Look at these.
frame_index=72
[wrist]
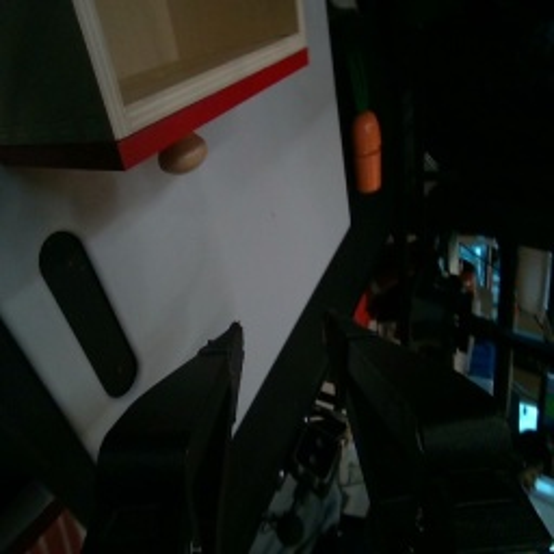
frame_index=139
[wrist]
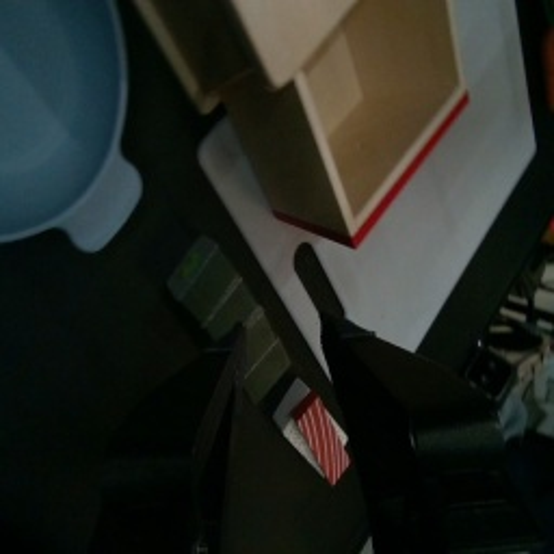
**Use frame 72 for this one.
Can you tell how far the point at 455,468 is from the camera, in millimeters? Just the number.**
71

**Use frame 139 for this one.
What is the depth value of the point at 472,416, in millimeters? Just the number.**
73

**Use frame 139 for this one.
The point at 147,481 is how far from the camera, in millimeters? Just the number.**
69

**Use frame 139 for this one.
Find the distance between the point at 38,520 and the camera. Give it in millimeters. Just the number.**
198

